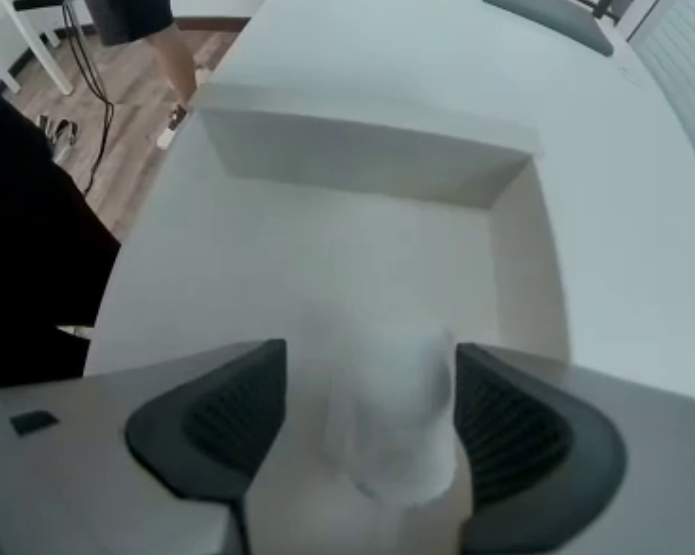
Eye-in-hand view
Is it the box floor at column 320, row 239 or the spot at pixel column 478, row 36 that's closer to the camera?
The box floor at column 320, row 239, by the look of it.
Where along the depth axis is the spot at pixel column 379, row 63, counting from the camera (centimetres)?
19.3 cm from the camera.
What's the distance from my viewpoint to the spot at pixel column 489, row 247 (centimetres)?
About 15.4 cm from the camera.
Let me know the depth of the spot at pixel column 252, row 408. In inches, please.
Maybe 3.3 in.
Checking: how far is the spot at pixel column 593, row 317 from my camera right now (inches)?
Depth: 5.9 in.
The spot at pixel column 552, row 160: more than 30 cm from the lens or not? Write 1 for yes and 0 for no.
0
